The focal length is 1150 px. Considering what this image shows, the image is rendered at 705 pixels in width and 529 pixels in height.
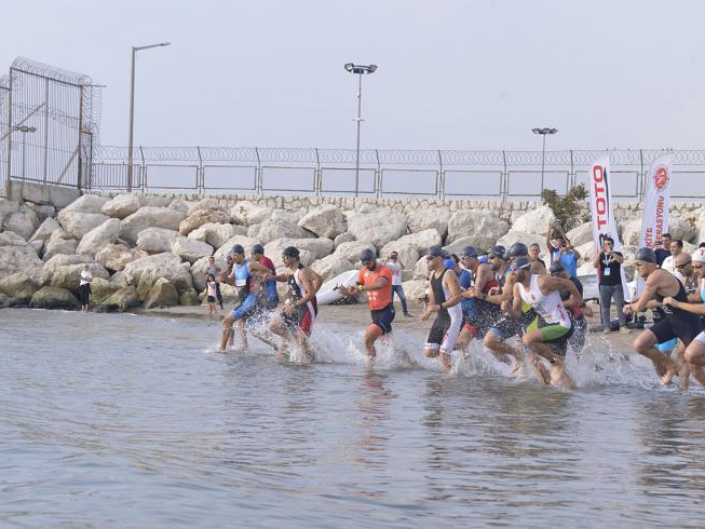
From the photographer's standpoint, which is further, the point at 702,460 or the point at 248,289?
the point at 248,289

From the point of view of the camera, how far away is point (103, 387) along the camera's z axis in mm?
12251

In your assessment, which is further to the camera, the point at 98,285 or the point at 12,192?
the point at 12,192

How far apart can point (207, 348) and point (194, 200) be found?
67.8 feet

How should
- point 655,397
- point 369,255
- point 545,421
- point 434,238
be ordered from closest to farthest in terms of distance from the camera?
point 545,421
point 655,397
point 369,255
point 434,238

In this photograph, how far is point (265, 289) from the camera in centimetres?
1559

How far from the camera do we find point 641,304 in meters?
11.2

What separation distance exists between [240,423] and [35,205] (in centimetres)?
2931

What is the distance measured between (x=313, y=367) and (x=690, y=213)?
18.1 m

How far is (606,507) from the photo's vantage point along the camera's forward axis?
642 cm

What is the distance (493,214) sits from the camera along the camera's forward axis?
3175 cm

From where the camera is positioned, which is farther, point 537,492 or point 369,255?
point 369,255

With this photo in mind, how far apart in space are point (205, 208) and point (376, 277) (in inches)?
864

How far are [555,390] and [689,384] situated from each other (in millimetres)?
1584

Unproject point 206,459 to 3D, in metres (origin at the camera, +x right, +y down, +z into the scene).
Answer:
(-0.98, 1.30, 7.73)

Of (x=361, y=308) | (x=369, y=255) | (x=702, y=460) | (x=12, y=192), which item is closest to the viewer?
(x=702, y=460)

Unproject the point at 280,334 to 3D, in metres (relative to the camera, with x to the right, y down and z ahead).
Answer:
(-0.95, 0.92, 15.19)

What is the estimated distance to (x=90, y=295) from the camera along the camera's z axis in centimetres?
3015

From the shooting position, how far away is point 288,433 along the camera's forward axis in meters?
8.97

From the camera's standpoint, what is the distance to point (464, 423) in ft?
31.7

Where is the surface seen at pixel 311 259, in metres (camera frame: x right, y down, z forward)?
(-1.07, -0.13, 30.07)

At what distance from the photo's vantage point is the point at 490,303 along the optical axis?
13.8m

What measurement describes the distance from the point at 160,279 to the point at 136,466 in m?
22.5
